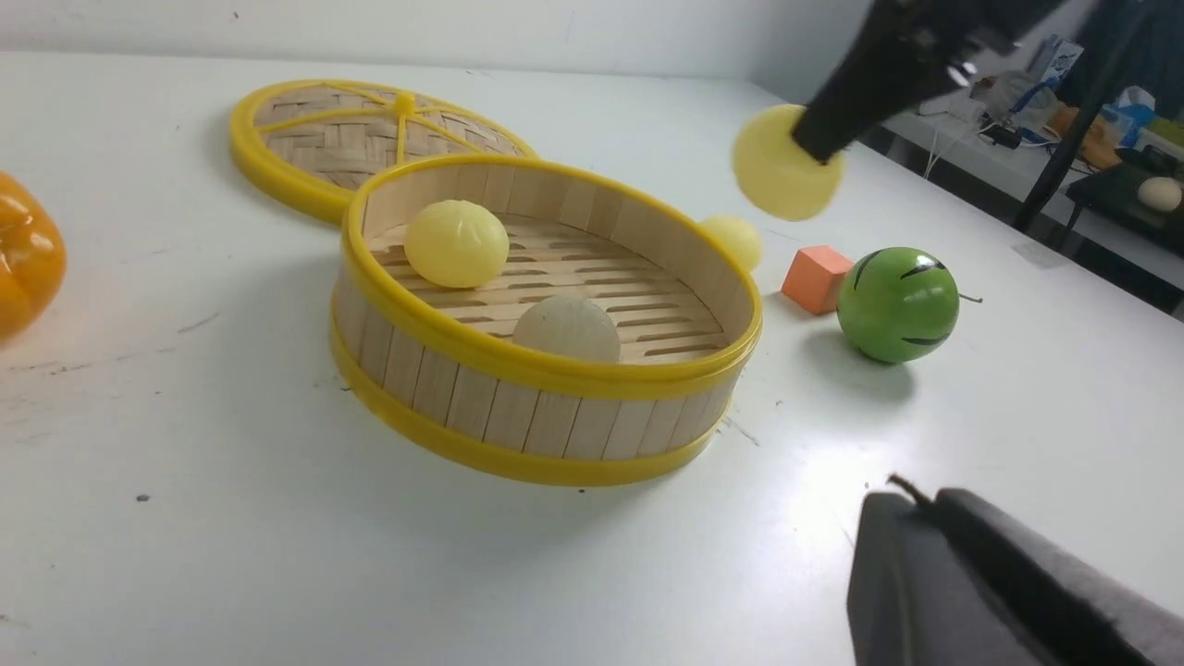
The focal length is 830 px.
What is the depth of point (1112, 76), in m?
0.924
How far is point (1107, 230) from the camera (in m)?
1.111
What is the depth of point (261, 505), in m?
0.331
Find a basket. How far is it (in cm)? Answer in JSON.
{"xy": [540, 417], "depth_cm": 36.4}
